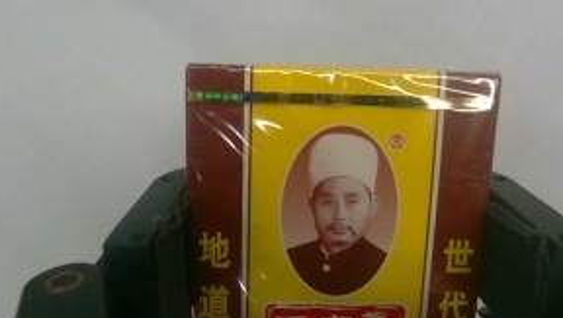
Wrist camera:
Could you tell me how far apart point (47, 59) and point (221, 57) really are (centimetres)? Digits only. 7.0
Could you tell me how far apart point (386, 225) and point (173, 221) really are (centimetres)? Digits only. 4.0
Could you tell me how far apart point (464, 57) and point (266, 157) really are (centimetres)? Digits only. 11.8
I'd like the distance from the camera to point (221, 57). Answer in centimetres. Digits only. 16.9
What is the depth value of point (47, 59) (centimetres)? Digits only. 17.3
What's the depth to point (464, 57) (centimetres)? Digits only. 16.4
i need the depth for point (386, 225)
Answer in centimetres. Digits only. 8.2
